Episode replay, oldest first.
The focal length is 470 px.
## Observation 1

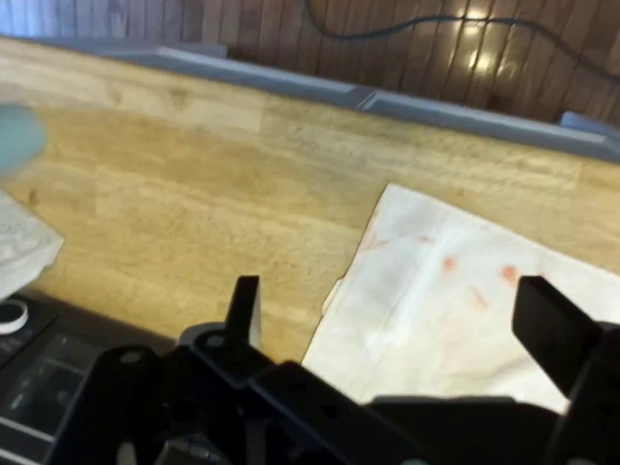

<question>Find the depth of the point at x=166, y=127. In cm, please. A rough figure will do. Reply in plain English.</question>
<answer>Depth: 48 cm.</answer>
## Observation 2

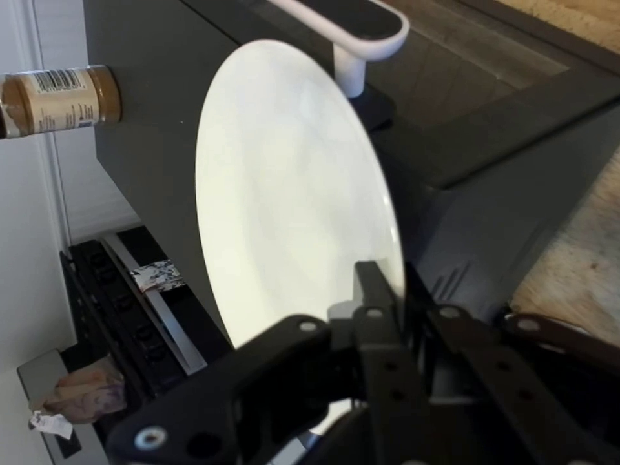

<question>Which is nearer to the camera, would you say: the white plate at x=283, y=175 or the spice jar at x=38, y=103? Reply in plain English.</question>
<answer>The white plate, I think.</answer>
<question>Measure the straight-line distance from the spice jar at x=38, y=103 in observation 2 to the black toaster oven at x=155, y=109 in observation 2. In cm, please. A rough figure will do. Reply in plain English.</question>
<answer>That's roughly 9 cm.</answer>
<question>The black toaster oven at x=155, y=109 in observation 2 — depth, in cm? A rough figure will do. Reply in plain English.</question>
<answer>I'd estimate 31 cm.</answer>
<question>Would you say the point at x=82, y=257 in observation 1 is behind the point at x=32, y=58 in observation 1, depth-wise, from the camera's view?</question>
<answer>yes</answer>
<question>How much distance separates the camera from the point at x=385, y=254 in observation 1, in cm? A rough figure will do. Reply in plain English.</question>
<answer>About 47 cm from the camera.</answer>
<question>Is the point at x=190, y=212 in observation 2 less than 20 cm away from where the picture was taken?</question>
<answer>no</answer>
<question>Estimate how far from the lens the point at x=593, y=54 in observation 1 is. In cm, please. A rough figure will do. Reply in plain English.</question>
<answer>About 121 cm from the camera.</answer>
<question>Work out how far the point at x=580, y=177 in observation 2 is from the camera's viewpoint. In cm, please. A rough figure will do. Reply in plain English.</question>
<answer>Its depth is about 27 cm.</answer>
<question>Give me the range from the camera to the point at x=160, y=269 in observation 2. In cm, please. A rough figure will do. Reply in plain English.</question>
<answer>166 cm.</answer>
